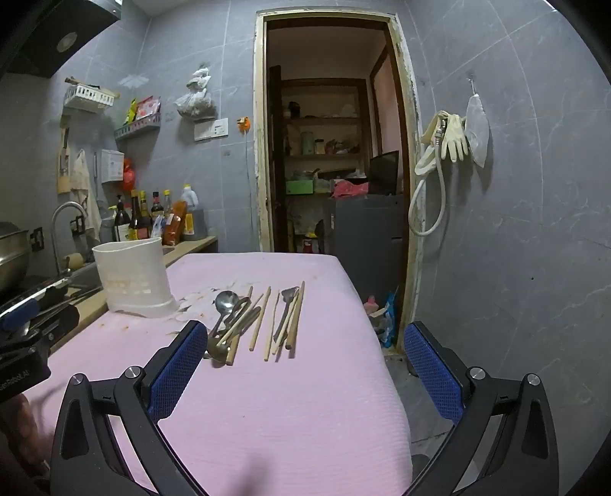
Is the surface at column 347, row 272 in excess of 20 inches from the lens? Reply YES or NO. YES
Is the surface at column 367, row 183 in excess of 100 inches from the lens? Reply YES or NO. NO
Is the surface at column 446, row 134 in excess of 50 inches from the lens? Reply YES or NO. NO
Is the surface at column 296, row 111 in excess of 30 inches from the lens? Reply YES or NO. YES
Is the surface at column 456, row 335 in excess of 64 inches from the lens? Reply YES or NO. NO
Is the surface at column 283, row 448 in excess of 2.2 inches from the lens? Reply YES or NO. YES
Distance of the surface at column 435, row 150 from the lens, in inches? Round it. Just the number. 30
